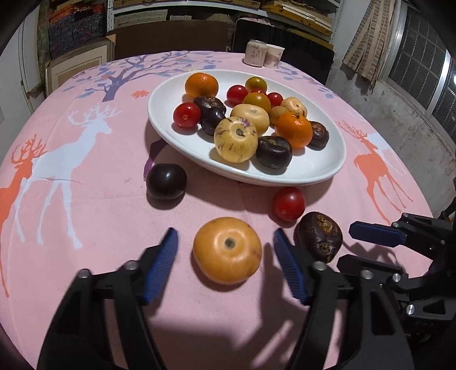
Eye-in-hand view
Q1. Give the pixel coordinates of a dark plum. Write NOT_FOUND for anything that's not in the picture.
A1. (166, 182)

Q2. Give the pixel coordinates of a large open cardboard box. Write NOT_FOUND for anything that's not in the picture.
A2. NOT_FOUND

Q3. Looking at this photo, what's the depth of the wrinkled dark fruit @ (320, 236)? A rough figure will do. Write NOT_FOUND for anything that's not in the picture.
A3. 12 centimeters

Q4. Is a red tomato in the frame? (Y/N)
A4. Y

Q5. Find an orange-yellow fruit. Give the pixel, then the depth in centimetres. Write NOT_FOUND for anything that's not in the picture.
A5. (227, 258), 9 centimeters

